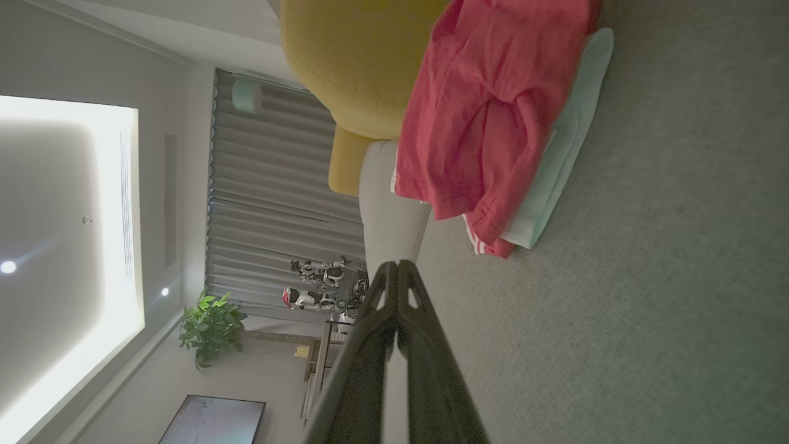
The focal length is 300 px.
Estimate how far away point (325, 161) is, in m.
3.67
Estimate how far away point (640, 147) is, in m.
0.14
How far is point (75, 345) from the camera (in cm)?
224.0
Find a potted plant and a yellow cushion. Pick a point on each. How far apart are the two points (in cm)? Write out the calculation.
Potted plant: at (212, 327), depth ≈ 330.2 cm
Yellow cushion: at (349, 150), depth ≈ 282.2 cm
Offset in the image plane ≈ 238.3 cm
Depth offset = 330.2 − 282.2 = 48.0 cm
Straight-line distance = √(offset in the image plane² + depth offset²) = √(238.3² + 48.0²) = 243.1 cm
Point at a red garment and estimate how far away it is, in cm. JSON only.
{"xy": [502, 56], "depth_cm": 16.4}
